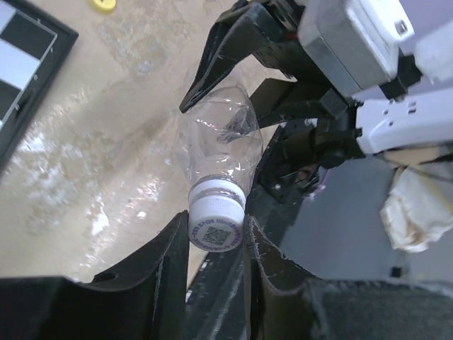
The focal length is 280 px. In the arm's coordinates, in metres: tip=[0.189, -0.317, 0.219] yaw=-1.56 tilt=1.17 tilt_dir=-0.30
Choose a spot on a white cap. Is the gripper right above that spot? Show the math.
White cap: pixel (216, 214)
Where the gripper would land: (112, 226)
Offset right in the image ≈ -0.011 m, after correcting for the viewing angle (in raw pixels, the point is right of the landing spot)
Offset up in the image ≈ 0.000 m
Image right, in the arm's axes = (cos(yaw), sin(yaw)) = (cos(-1.56), sin(-1.56)) = (0.011, -1.000)
Image up, in the arm's axes = (-sin(yaw), cos(yaw)) = (1.000, 0.011)
Move = offset right × image right + offset up × image up = -0.011 × (0.011, -1.000) + 0.000 × (1.000, 0.011) = (0.000, 0.011) m
Goal = tip + move = (0.189, -0.317) + (0.000, 0.011) = (0.189, -0.306) m
Length of the move = √(0.000² + 0.011²) = 0.011 m
Lined up (within 0.02 m)? 0.011 < 0.02, so yes
